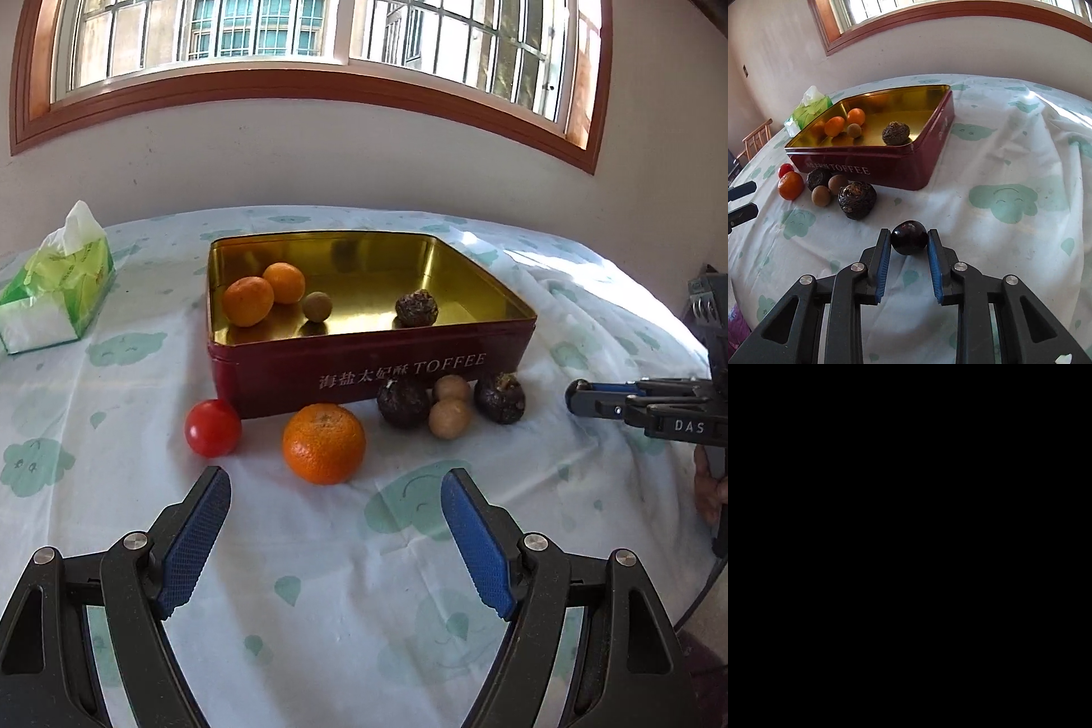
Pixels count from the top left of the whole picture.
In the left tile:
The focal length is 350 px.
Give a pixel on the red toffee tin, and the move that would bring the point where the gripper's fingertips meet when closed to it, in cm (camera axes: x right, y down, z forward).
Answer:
(367, 367), offset (1.3, -3.8, 7.3)

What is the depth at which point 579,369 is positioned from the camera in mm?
286

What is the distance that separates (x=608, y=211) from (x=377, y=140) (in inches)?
33.46

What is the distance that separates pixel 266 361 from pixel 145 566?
0.124 metres

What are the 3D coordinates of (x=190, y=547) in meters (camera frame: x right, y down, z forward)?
(-0.045, 0.048, 0.072)

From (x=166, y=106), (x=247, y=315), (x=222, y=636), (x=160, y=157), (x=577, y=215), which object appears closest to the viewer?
(x=222, y=636)

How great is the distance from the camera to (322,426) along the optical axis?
158 mm

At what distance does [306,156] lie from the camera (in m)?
0.613

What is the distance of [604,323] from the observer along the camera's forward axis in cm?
39.6

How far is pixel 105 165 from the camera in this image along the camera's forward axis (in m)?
0.475

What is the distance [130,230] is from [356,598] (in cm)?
58.2

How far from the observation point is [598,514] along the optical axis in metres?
0.164

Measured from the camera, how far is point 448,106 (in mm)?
594

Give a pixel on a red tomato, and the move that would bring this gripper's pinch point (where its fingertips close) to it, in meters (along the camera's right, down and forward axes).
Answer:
(213, 427), offset (-0.063, -0.009, 0.028)

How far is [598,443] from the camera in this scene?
0.698 ft

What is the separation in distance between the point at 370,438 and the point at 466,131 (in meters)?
0.782

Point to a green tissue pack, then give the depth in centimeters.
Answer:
(52, 284), 19.3 centimeters

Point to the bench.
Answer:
(52,425)

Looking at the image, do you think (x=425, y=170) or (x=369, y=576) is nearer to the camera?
(x=369, y=576)

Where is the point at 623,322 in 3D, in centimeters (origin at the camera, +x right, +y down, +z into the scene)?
(40.5, -7.0, 42.1)

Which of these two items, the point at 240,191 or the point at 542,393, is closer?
the point at 542,393
